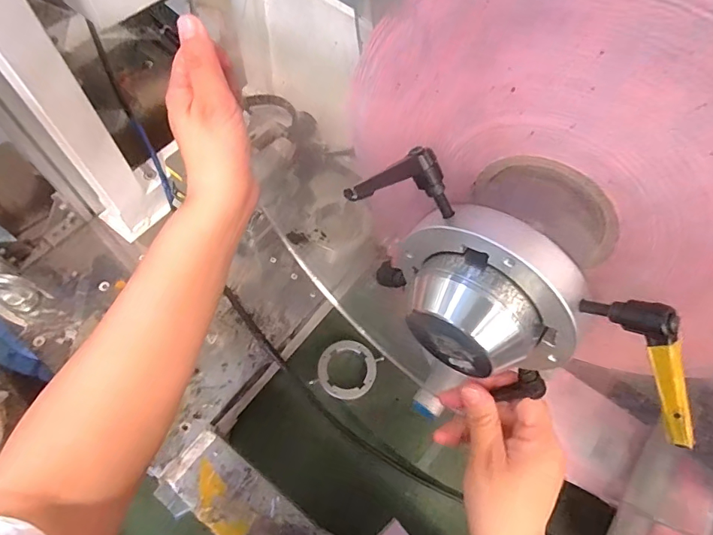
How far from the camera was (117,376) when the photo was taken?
0.269 m

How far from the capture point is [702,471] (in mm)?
569

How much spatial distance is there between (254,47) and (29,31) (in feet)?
1.185

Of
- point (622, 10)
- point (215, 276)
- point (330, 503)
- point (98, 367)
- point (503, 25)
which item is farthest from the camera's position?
point (330, 503)

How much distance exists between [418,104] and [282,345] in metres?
0.460

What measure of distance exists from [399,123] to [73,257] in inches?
25.56

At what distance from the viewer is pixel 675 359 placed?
0.178m

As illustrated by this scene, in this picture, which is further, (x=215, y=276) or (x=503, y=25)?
(x=215, y=276)

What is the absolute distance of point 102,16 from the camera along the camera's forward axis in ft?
1.653

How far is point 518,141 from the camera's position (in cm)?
25.0

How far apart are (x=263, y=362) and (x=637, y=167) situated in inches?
20.76

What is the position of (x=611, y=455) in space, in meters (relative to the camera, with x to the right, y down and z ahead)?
(0.327, 0.241, 0.570)

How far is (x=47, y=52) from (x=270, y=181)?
0.312 m

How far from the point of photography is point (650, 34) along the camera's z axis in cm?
17.4

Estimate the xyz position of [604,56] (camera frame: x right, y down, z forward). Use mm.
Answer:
(106, -90, 190)

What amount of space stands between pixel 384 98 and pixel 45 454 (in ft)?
0.960

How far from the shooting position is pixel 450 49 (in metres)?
0.233

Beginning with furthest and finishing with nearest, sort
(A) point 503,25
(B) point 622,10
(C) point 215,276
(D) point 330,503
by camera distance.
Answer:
(D) point 330,503
(C) point 215,276
(A) point 503,25
(B) point 622,10

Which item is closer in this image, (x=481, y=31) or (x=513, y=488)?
(x=481, y=31)

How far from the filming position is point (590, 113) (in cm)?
21.1

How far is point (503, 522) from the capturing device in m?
0.280

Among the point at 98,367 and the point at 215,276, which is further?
the point at 215,276

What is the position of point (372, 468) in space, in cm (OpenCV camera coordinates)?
(2.7, 34.4, 76.1)
